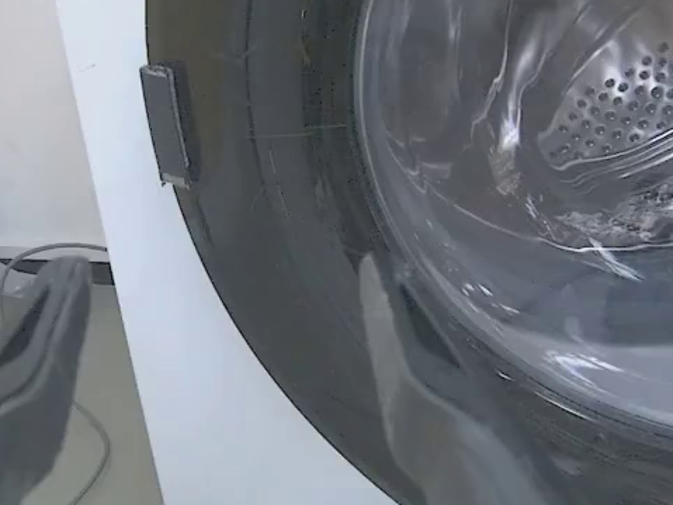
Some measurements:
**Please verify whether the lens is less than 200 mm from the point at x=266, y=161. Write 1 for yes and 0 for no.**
0

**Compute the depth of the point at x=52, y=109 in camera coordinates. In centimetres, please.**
93.5 cm.

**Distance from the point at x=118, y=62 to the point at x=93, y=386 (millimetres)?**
627 mm.

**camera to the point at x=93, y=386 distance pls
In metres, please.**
0.865 m.

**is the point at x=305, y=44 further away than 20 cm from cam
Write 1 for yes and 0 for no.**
1

